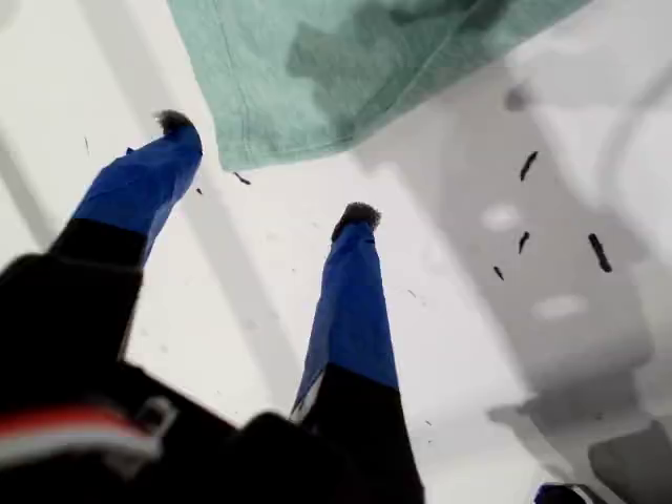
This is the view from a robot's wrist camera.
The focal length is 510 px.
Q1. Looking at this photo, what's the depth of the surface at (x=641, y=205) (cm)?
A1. 15.7cm

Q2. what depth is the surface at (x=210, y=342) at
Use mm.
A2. 299mm

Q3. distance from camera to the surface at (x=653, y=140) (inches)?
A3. 5.8in

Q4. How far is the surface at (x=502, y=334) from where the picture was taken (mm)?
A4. 203mm

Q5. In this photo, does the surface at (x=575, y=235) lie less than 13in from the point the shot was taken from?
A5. Yes

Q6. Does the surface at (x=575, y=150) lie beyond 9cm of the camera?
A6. Yes

